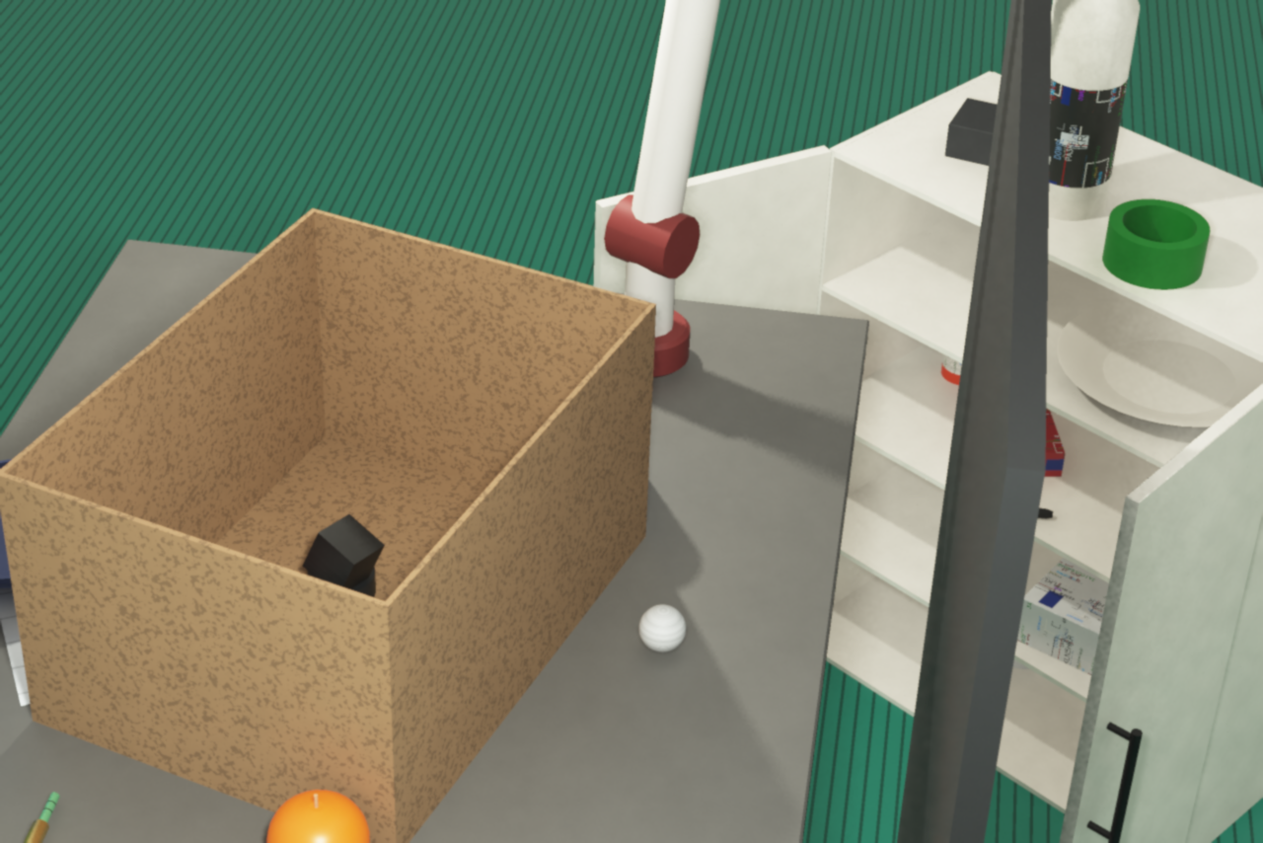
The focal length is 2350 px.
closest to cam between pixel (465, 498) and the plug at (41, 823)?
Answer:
The plug at (41, 823).
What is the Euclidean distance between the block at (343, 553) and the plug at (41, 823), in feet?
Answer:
1.0 feet.
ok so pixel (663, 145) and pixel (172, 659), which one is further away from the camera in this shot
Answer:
Pixel (663, 145).
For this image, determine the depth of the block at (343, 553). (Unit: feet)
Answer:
5.7 feet.
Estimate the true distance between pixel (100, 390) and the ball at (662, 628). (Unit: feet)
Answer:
1.5 feet.
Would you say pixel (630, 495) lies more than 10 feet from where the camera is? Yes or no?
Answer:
No.
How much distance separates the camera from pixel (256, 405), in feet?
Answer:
6.1 feet.
